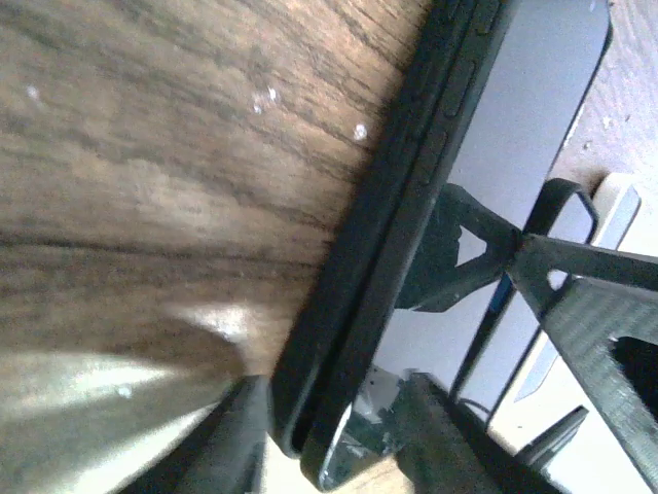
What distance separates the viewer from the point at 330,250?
0.101 m

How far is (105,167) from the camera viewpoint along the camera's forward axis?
0.061m

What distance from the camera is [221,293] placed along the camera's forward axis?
0.084m

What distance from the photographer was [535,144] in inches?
4.70

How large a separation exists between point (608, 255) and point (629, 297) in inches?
1.90

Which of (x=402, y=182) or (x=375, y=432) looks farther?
(x=375, y=432)

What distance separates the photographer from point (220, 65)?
65 mm

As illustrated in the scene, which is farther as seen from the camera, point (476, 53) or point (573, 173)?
point (573, 173)

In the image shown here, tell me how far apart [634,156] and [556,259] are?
0.170 meters

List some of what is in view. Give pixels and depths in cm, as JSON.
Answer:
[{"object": "black phone case", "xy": [360, 268], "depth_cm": 9.4}]

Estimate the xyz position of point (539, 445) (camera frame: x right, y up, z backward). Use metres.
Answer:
(0.248, -0.234, -0.480)

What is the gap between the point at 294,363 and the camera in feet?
0.330

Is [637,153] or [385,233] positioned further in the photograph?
[637,153]

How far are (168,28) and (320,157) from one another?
0.038 meters

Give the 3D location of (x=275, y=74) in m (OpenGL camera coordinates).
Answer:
(-0.010, 0.032, -0.072)

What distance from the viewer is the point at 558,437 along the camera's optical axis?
550 millimetres

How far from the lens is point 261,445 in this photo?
8.5cm

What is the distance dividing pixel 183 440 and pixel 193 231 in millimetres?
35
